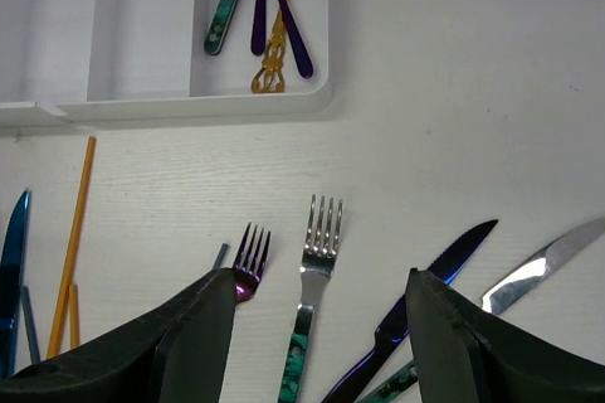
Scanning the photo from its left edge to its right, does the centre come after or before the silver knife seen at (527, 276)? Before
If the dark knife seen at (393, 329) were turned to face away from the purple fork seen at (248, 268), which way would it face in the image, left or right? Right
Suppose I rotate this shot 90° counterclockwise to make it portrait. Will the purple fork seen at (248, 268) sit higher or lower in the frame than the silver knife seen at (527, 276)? Lower
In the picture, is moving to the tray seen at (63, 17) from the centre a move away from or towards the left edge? Towards
